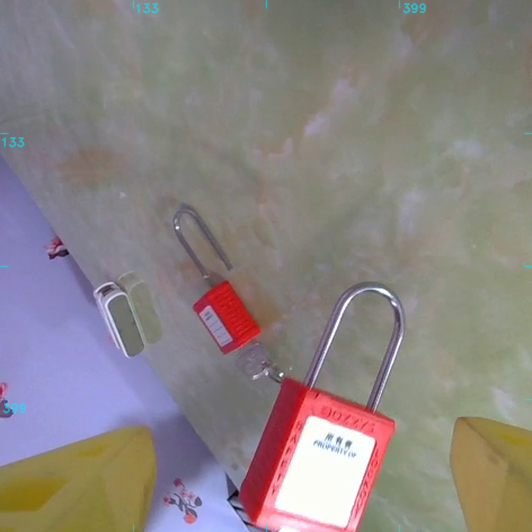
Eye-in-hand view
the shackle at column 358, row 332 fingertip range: 0.148 meters
